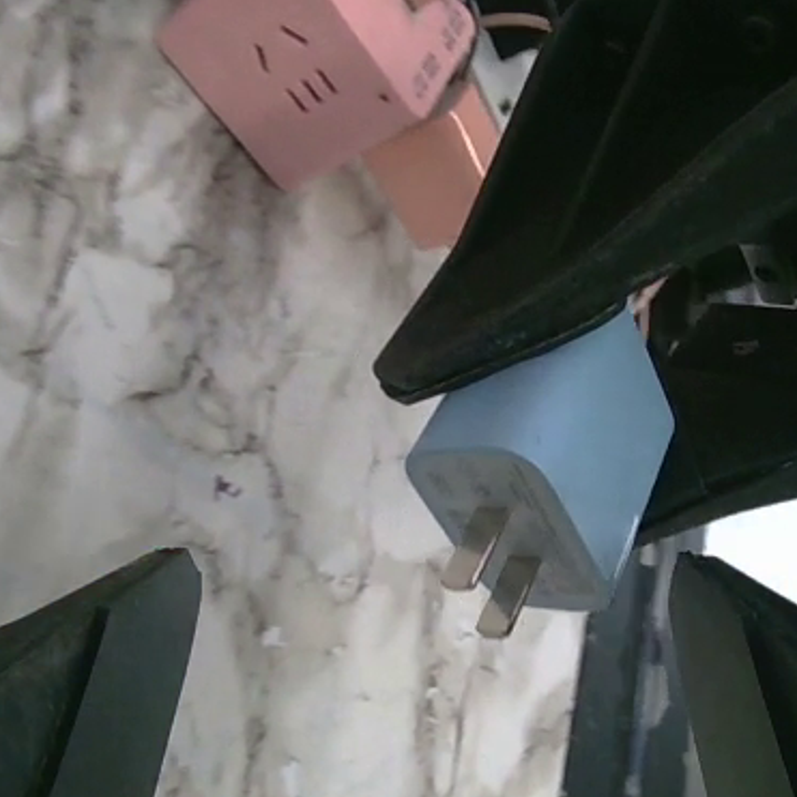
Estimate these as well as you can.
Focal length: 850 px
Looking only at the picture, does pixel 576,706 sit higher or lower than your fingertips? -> lower
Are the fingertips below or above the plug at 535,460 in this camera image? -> below
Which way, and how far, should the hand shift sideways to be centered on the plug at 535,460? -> 1.7 centimeters to the right
